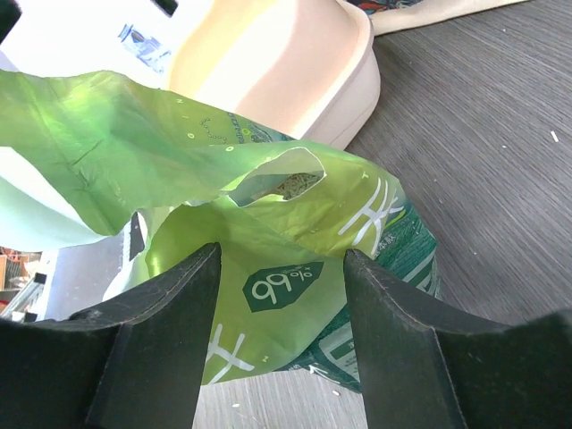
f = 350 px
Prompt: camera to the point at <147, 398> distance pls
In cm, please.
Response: 7.5 cm

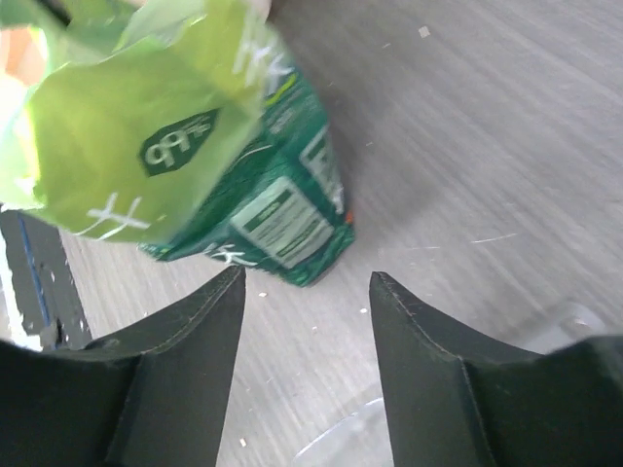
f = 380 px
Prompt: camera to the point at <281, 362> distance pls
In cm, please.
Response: 32.0 cm

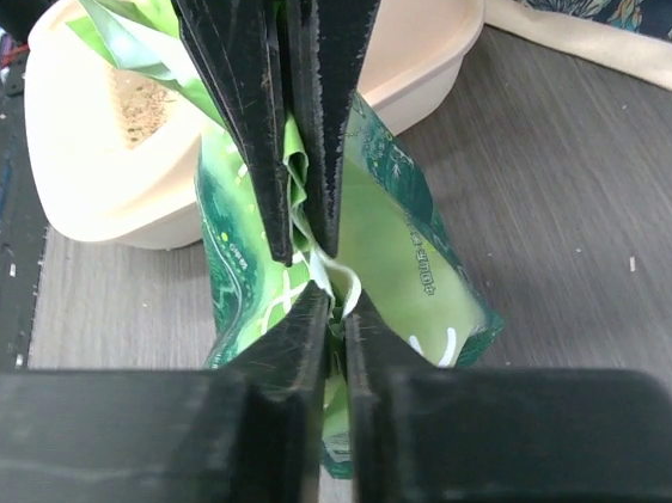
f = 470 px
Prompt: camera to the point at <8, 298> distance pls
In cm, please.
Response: 42.5 cm

